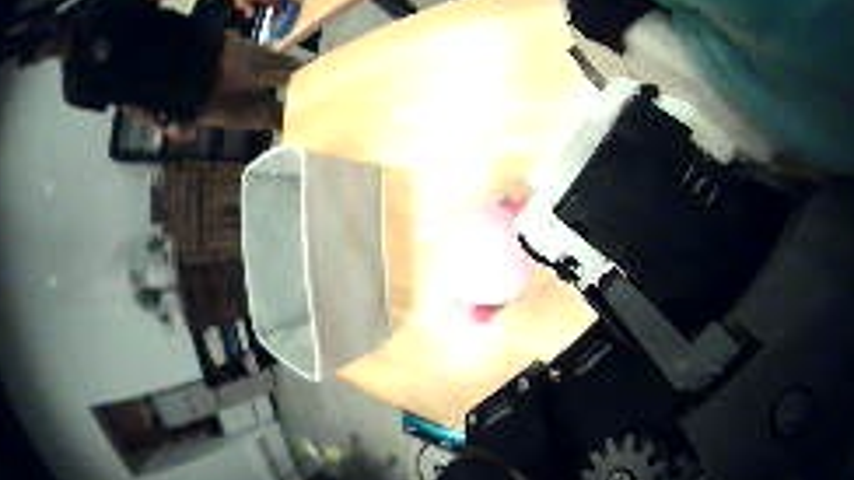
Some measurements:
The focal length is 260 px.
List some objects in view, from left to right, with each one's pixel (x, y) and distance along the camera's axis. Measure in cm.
- white plastic bin: [313, 247]; 32.3 cm
- pink object: [488, 264]; 26.9 cm

